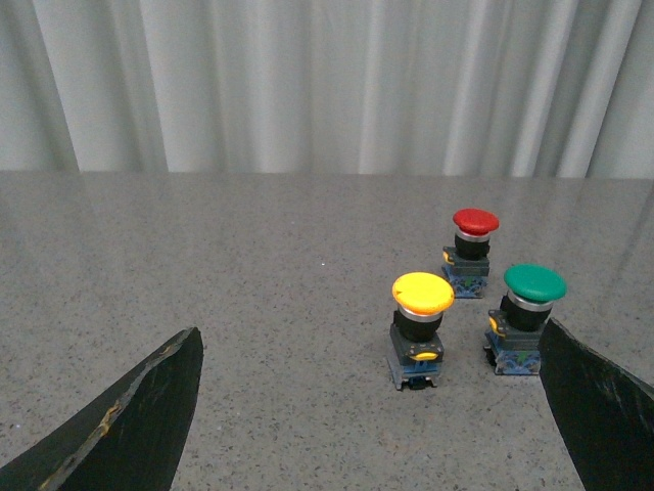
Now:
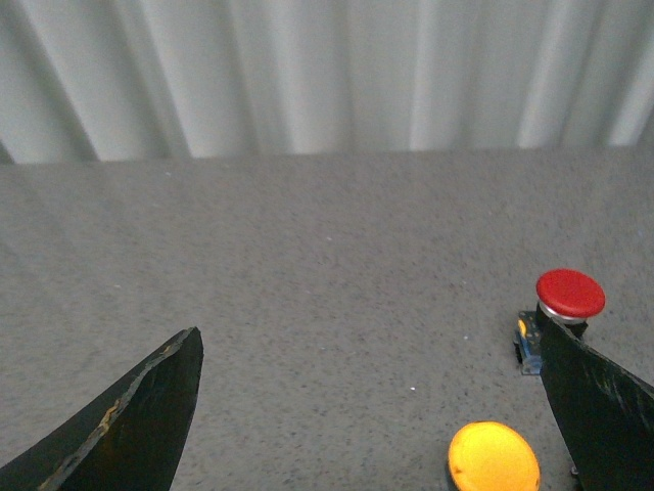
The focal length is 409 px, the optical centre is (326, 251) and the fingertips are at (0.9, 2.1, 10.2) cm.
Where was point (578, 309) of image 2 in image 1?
[483, 228]
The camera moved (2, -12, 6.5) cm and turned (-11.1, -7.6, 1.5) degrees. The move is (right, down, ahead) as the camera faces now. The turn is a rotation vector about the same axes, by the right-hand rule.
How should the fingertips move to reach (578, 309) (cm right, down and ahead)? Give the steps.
Match in image 1: (483, 228)
Lens distortion: small
Without the rotation = (483, 228) rotated by (11.1, 7.6, -1.5) degrees = (554, 137)
Disparity in y = 137 - 309 = -172 px
Pixels from centre = 137 - 251 = -114 px
Depth = (focal length * move down - pixels from centre * move ahead) / disparity = (409 * (-12) - (-114) * 6.5) / (-172) = (-4908 - (-741)) / (-172) = -4167 / (-172) = 24.2 cm
Right of the camera ~ 15.1 cm
Down from the camera ~ 3.5 cm
Offset = (right, down, depth) - fingertips = (15.1, 3.5, 24.2) - (0.9, 2.1, 10.2) = (14.2, 1.4, 14.0) cm
Between the fingers? no
